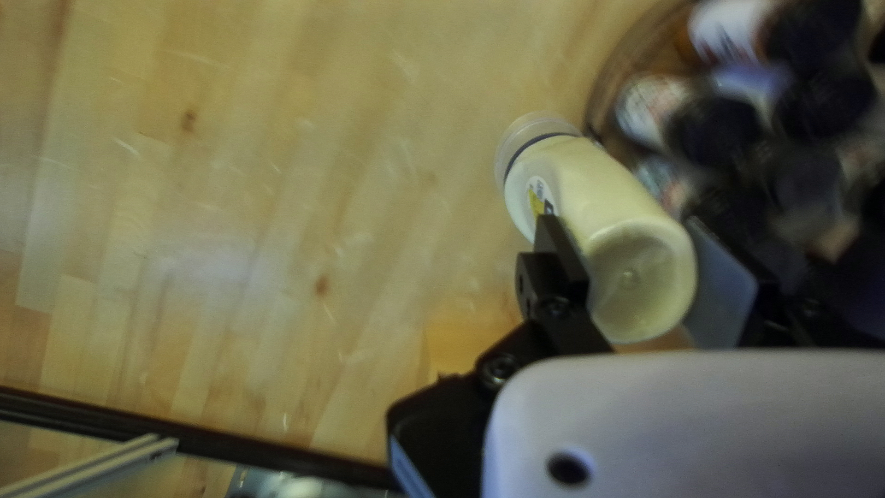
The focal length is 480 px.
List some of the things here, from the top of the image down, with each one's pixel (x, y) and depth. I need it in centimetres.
spice jar: [804, 35], 25.6 cm
spice jar: [825, 105], 27.5 cm
spice jar: [678, 116], 28.3 cm
spice jar: [805, 186], 28.9 cm

